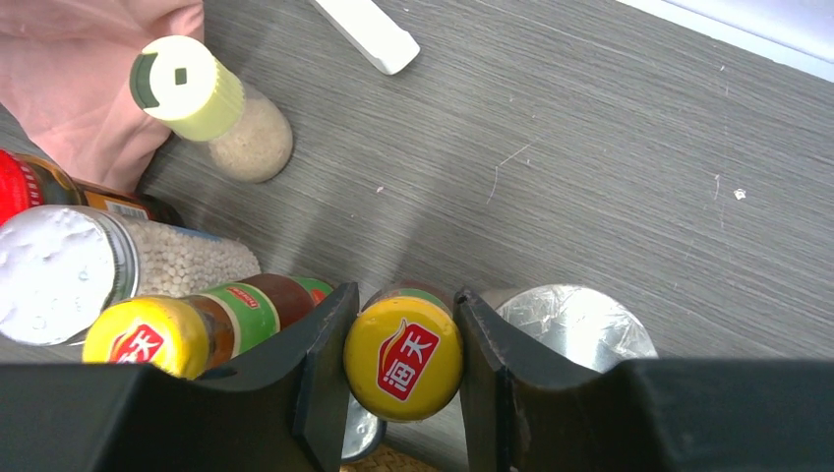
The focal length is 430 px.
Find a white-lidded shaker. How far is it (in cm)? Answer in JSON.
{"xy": [53, 274], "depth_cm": 16.6}
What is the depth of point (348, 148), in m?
0.322
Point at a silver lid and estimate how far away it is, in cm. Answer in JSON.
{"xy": [580, 319], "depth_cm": 15.1}
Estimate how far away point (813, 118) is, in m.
0.309
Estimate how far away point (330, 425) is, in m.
0.101
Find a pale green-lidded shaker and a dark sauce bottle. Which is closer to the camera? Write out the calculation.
Pale green-lidded shaker: pixel (187, 85), depth ≈ 21.8 cm
Dark sauce bottle: pixel (403, 359), depth ≈ 10.9 cm
Depths: 10.9 < 21.8
Closer: dark sauce bottle
